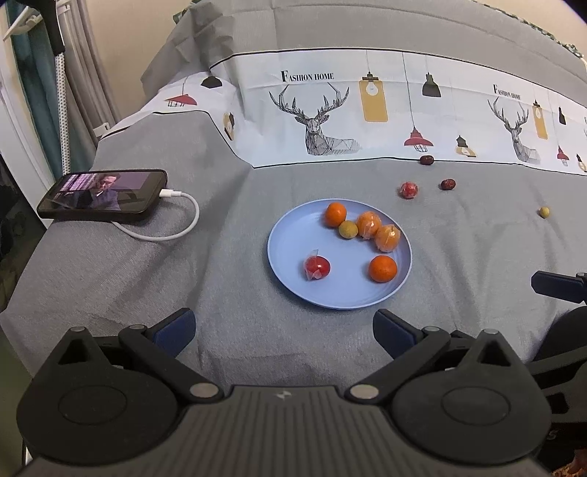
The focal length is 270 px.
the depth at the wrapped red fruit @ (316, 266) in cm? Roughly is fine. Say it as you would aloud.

thirty-four centimetres

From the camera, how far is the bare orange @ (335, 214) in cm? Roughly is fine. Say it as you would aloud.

forty centimetres

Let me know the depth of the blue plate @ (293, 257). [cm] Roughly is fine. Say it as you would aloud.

thirty-seven centimetres

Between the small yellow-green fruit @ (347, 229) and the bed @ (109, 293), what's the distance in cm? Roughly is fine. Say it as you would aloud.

thirty-one centimetres

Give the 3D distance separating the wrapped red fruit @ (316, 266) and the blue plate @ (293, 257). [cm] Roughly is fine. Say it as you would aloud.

four centimetres

